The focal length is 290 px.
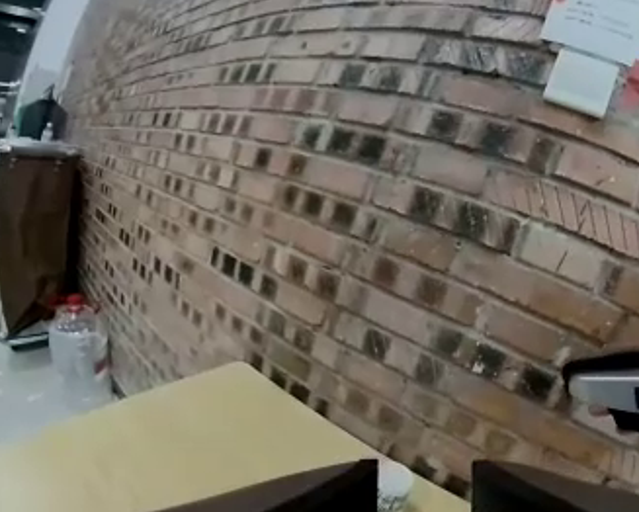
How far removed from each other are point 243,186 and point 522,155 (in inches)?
21.40

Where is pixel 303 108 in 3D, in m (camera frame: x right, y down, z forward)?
(-0.040, -0.281, 0.577)

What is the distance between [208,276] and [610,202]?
81.7 cm

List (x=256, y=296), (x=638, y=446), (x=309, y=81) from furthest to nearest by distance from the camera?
(x=256, y=296) > (x=309, y=81) > (x=638, y=446)

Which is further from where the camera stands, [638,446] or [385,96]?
[385,96]

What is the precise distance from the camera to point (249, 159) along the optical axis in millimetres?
667

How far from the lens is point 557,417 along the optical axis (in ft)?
0.922

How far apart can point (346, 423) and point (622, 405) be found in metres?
0.477

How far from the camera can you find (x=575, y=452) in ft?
0.838

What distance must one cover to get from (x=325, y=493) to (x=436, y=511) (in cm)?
46.4

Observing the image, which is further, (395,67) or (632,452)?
(395,67)

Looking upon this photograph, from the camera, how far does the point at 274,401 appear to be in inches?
22.22

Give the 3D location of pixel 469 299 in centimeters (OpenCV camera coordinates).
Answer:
(20.9, 5.7, 37.6)

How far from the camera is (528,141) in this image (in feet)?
1.089

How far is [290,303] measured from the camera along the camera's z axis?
1.930 feet

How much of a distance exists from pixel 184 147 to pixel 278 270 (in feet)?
1.657

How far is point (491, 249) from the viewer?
14.20 inches

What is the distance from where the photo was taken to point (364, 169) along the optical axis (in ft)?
1.606

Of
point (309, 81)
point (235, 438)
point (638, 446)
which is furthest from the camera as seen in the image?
point (309, 81)

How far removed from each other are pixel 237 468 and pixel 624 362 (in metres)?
0.526

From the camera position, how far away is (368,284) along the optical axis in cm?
48.1

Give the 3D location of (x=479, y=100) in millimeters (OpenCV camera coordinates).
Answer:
(212, -238, 376)

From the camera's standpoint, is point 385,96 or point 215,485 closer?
point 215,485
